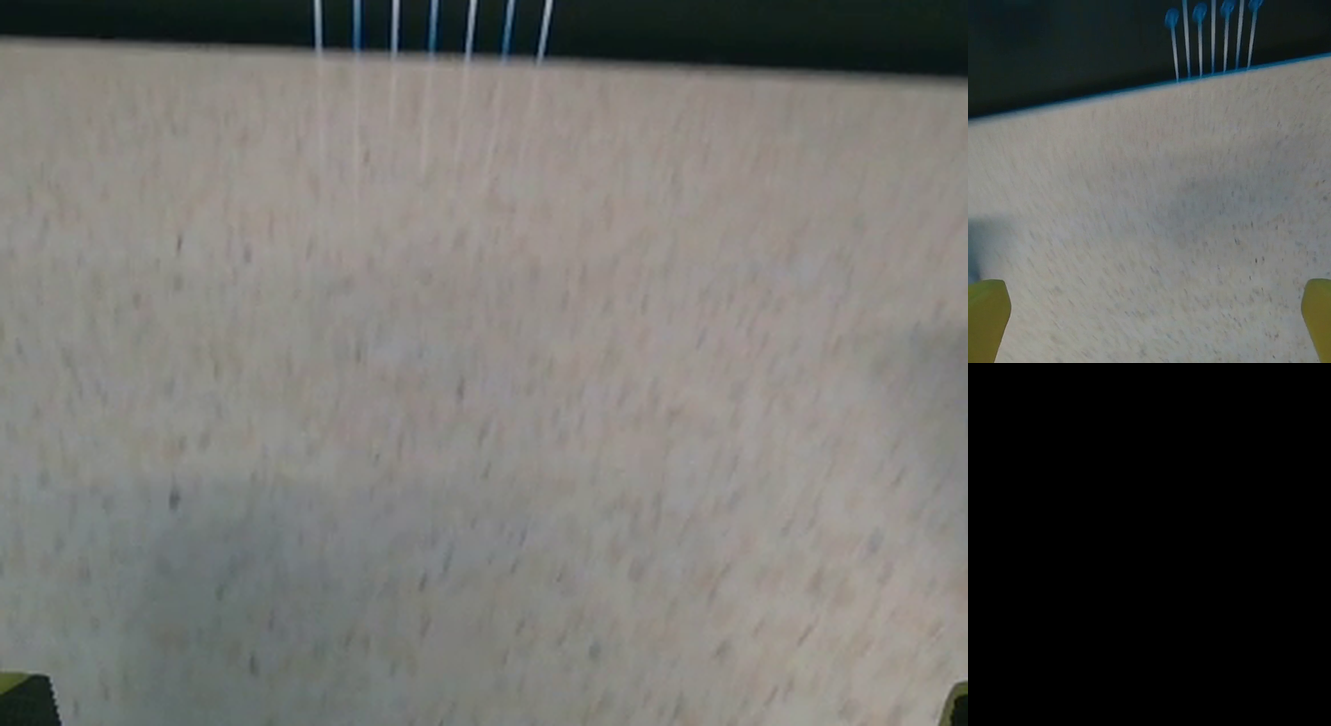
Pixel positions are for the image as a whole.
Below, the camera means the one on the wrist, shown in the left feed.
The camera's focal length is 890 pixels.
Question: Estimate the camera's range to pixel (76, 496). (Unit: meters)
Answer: It's about 0.253 m away.

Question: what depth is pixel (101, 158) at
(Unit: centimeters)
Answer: It's roughly 35.4 cm from the lens.

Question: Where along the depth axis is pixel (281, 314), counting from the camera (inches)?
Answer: Around 12.1 in.

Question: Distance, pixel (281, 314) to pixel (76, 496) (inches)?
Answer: They're about 3.6 in apart.

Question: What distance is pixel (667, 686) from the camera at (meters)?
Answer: Approximately 0.234 m.

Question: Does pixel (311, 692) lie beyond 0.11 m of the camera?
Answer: yes

